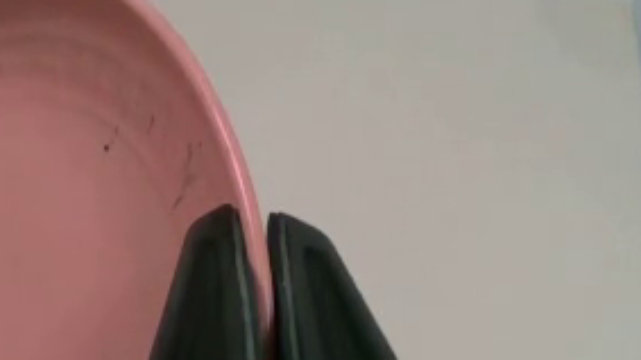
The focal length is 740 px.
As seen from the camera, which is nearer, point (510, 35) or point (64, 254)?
point (64, 254)

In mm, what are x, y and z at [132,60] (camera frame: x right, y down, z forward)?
(-41, -26, 159)

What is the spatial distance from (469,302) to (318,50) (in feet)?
0.99

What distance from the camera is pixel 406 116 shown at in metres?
0.66

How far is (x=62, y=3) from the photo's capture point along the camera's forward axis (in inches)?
6.44

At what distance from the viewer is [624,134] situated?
666 millimetres

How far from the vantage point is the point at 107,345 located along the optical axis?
0.15m

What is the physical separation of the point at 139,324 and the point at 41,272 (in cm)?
3.2

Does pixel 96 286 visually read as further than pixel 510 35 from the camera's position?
No

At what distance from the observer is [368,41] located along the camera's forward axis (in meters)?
0.73

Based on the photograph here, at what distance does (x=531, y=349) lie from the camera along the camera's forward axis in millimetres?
491

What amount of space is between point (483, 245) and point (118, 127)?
0.44 m

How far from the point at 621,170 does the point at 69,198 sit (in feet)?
1.82

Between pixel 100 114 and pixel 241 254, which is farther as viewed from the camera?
pixel 100 114

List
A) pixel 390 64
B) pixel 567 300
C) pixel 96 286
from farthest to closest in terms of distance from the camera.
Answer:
1. pixel 390 64
2. pixel 567 300
3. pixel 96 286

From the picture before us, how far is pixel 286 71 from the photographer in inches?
27.43

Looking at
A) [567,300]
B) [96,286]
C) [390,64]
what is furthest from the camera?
[390,64]

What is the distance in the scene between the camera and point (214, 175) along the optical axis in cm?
14.1

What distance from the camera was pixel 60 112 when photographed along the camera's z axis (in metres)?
0.17

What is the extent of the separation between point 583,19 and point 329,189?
348 millimetres

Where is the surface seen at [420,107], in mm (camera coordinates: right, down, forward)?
(81, -61, 669)

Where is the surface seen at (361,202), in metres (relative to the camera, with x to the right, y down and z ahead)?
(0.029, 0.018, 0.583)
